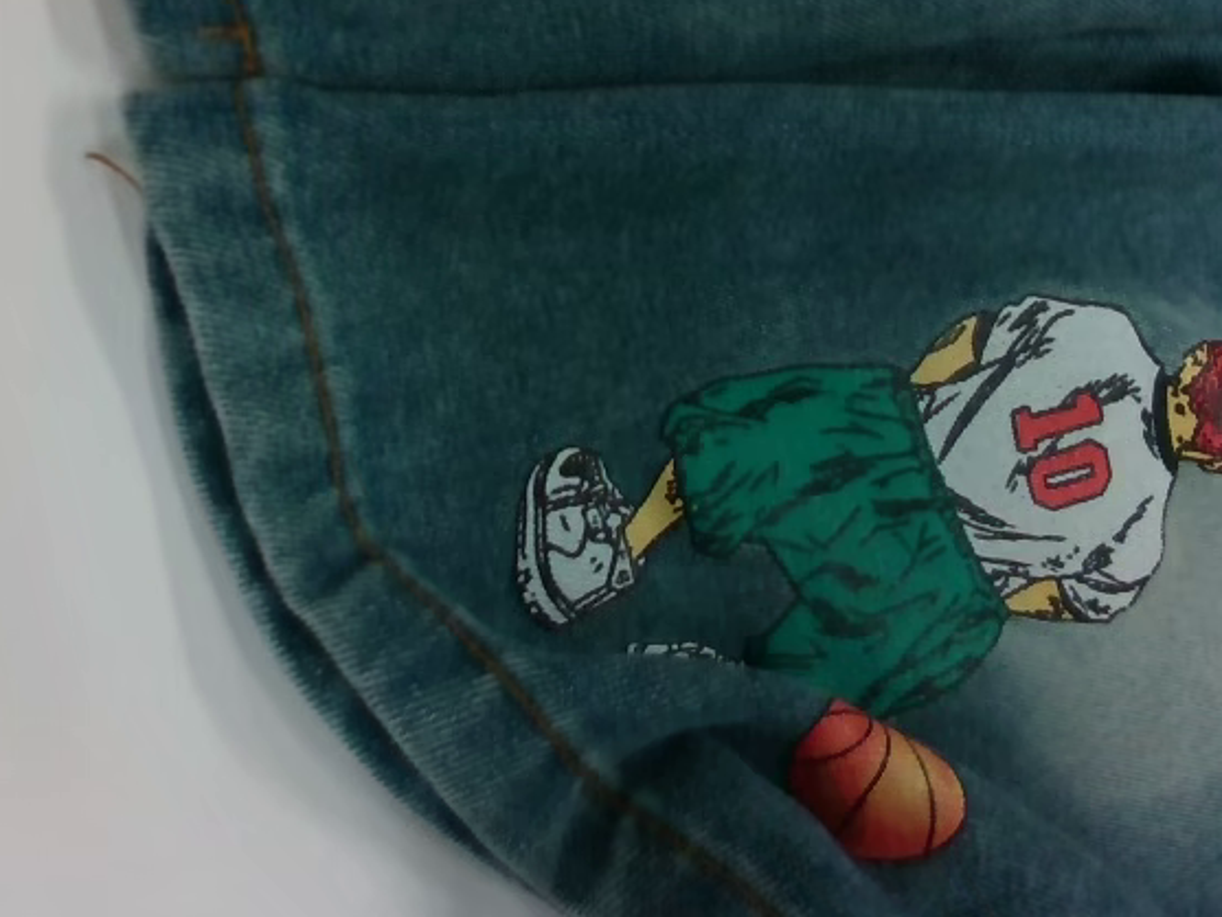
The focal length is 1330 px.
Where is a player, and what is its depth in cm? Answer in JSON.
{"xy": [979, 488], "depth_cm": 23.8}
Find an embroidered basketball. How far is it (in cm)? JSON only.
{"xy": [876, 786], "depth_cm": 19.2}
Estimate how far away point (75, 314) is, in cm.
17.5
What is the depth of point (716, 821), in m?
0.176
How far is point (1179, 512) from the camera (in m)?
0.259
